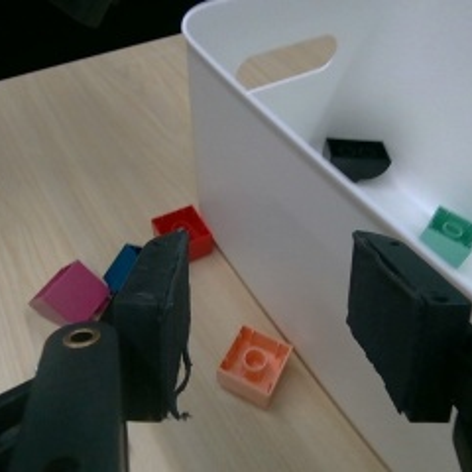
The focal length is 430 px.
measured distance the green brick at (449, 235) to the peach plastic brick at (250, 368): 0.166 m
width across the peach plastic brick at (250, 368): 0.032 m
